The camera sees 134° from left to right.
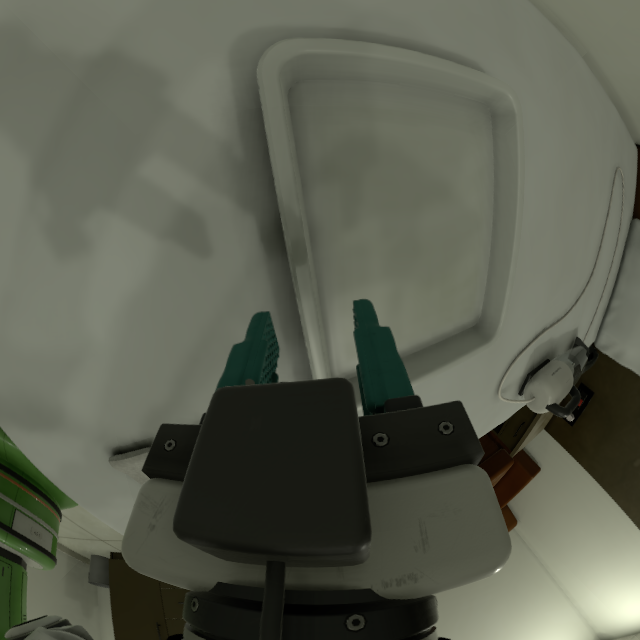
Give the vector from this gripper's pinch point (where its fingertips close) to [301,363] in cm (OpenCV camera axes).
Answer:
(-1.4, 3.8, 9.8)

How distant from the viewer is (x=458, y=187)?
0.220 meters

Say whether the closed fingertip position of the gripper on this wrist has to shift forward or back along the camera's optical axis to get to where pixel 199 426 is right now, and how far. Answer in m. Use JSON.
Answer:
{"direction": "back", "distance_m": 0.084}

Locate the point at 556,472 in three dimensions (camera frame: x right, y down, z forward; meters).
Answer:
(1.621, 1.045, 1.166)

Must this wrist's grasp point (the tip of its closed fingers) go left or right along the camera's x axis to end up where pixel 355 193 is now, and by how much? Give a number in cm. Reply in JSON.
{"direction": "right", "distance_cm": 3.1}

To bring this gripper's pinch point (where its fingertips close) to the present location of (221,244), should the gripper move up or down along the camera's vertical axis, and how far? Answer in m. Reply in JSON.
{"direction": "up", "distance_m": 0.057}

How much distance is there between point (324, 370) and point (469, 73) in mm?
289

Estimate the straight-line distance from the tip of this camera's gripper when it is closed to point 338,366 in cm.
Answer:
12.1

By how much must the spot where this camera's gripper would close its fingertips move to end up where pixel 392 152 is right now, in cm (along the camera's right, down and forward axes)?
(6.1, -13.7, 2.7)

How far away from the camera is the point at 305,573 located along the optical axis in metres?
0.037

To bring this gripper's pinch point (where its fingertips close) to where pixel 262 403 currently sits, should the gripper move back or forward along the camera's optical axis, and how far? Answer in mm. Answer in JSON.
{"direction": "back", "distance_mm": 107}

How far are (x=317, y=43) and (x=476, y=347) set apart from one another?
0.344 meters

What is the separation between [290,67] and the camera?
118 millimetres

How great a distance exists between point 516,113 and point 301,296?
285mm

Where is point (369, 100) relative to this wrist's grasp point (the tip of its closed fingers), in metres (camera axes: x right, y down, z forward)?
(0.041, -0.170, 0.001)

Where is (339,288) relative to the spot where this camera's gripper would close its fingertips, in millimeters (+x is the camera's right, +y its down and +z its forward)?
(20, -30, 70)

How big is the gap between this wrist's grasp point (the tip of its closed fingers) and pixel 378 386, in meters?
0.072

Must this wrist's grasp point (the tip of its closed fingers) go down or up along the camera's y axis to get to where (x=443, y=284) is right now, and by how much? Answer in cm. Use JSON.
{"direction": "up", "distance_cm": 4.1}

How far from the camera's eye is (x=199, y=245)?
6.97 inches

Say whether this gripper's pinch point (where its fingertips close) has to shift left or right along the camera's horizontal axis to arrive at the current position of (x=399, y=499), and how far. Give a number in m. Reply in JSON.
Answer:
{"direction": "right", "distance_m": 0.020}
